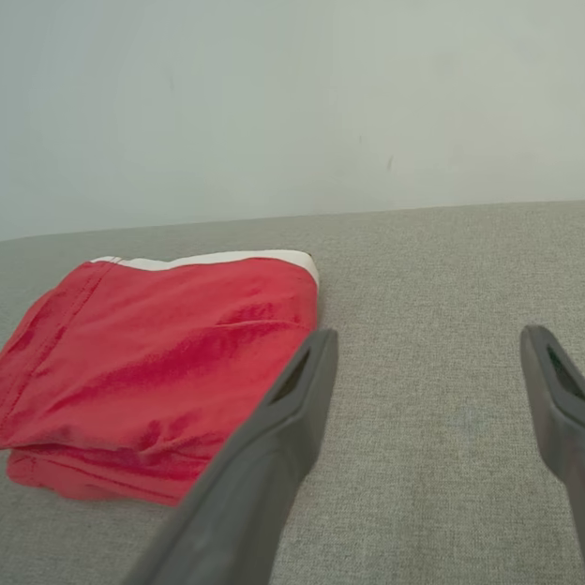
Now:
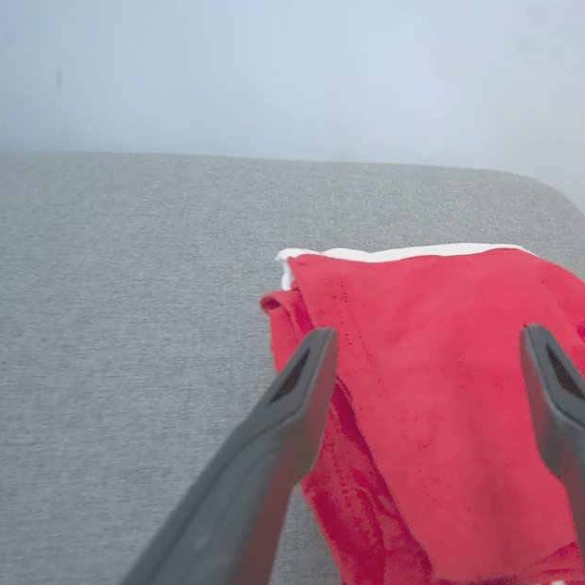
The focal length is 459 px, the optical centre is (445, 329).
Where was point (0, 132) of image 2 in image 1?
[351, 211]
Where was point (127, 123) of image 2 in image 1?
[437, 194]
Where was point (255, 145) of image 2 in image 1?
[531, 201]
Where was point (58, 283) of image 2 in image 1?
[471, 278]
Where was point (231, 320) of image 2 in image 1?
out of view
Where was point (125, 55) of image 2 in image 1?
[443, 143]
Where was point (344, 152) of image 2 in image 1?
out of view
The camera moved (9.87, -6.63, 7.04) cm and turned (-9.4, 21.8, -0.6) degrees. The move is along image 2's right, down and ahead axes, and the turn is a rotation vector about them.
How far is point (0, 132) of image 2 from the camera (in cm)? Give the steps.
Same point in image 1: (351, 211)
Lens distortion: too large to triangulate
Depth ≈ 44.7 cm
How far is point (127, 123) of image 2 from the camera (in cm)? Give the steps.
Same point in image 1: (437, 194)
Lens distortion: too large to triangulate
Depth ≈ 46.7 cm
